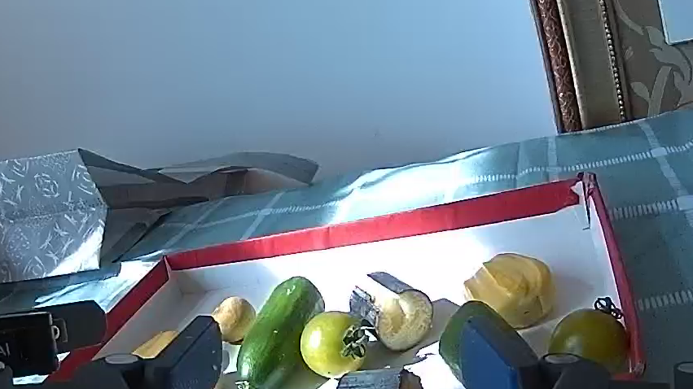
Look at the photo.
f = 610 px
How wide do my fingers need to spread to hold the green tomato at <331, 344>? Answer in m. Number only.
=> 0.033
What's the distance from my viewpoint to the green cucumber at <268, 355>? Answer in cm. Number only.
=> 30.9
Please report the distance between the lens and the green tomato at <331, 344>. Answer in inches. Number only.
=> 11.6
